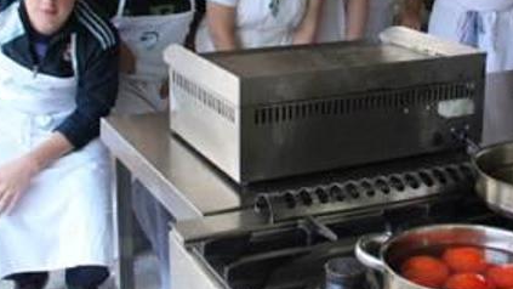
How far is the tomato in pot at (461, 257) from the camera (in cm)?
102.9
